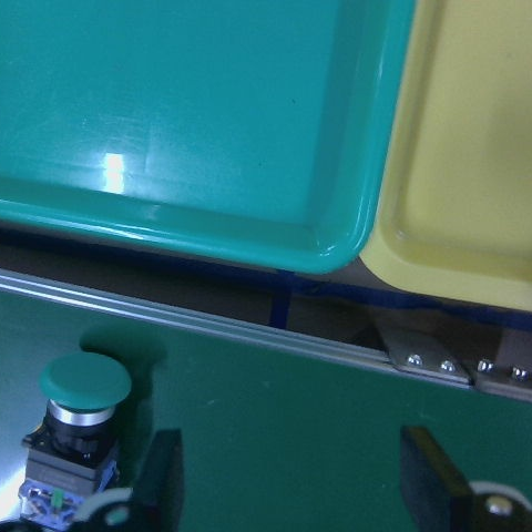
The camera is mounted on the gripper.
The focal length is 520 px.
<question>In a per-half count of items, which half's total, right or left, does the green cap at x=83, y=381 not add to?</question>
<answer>Right</answer>
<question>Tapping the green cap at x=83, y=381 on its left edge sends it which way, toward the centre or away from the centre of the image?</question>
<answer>Toward the centre</answer>
